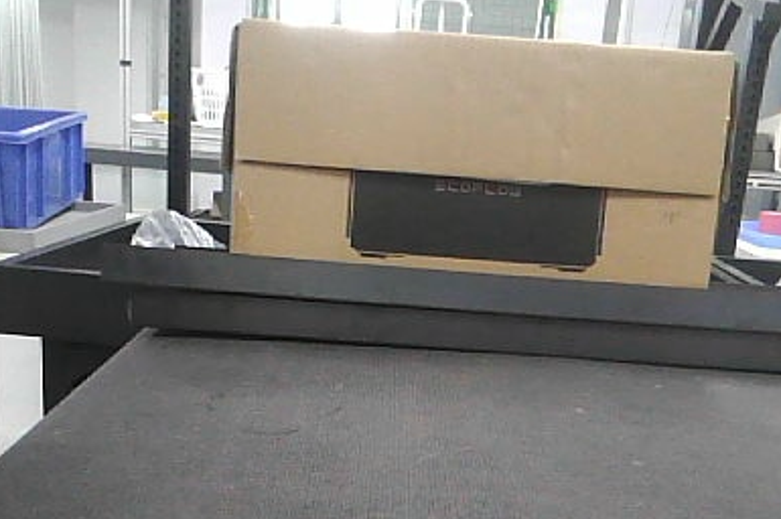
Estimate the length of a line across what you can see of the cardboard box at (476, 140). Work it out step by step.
Real span ≈ 21.1 cm
Opposite edges: (467, 268), (484, 38)
Apparent span = √((484 − 467)² + (268 − 38)²) = 231 px
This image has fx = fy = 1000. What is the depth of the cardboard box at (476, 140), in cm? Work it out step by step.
Depth = focal length × real span ÷ apparent span = 1000 × 21.1 ÷ 231 = 91.3 cm
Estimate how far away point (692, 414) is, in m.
0.791
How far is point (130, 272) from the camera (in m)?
0.926
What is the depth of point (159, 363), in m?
0.861
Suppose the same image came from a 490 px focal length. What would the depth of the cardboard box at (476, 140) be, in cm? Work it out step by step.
Depth = focal length × real span ÷ apparent span = 490 × 21.1 ÷ 231 = 44.8 cm
